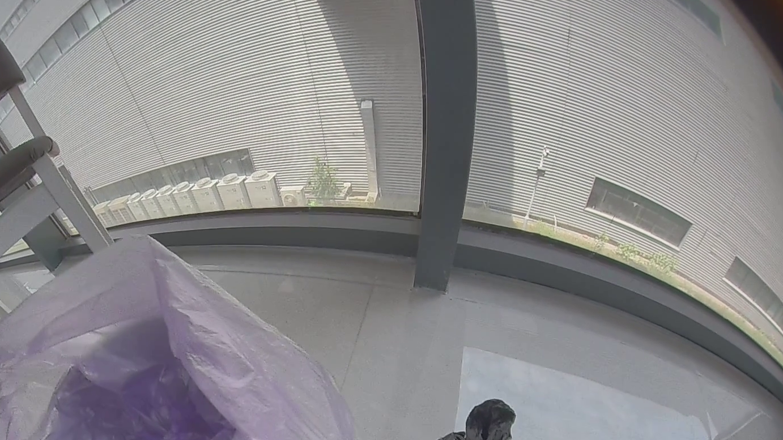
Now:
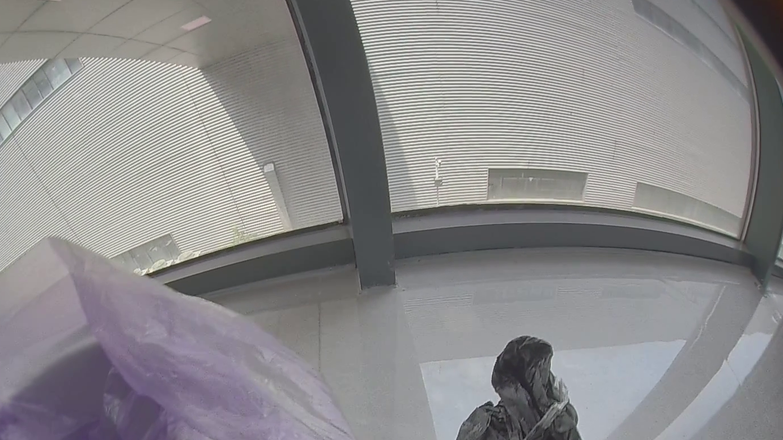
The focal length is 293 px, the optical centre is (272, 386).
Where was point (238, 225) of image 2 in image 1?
[318, 189]
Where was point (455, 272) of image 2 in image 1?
[504, 297]
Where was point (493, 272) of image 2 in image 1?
[538, 309]
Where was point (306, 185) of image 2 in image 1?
[392, 171]
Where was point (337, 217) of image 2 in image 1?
[414, 204]
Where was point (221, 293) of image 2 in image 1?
[286, 249]
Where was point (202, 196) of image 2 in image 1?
[290, 154]
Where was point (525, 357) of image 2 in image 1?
[493, 415]
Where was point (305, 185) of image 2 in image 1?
[391, 170]
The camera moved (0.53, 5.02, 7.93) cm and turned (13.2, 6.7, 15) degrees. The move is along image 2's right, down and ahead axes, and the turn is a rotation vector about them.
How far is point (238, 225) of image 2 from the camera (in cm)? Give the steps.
Same point in image 1: (318, 189)
Lens distortion: too large to triangulate
Estimated depth ≈ 59.6 cm
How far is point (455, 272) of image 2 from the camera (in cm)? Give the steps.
Same point in image 1: (504, 297)
Lens distortion: too large to triangulate
Estimated depth ≈ 45.5 cm
